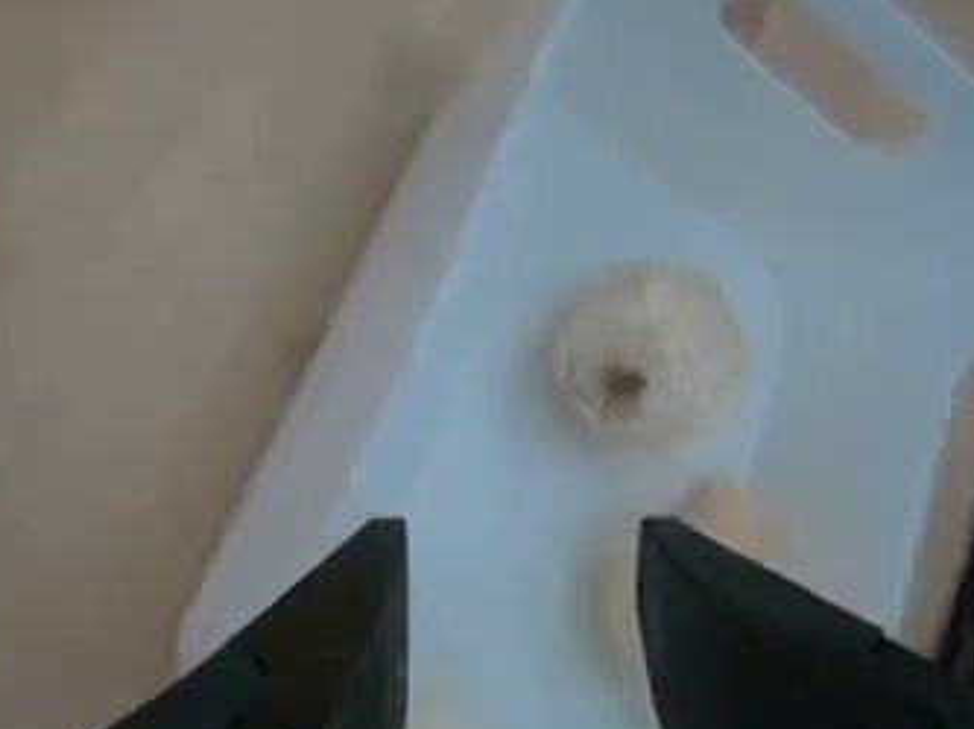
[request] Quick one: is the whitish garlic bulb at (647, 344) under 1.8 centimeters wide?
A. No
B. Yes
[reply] A
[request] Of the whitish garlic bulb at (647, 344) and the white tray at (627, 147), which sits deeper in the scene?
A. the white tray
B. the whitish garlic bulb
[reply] A
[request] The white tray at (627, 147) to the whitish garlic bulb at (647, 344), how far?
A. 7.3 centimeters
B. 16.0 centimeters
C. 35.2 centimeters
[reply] A
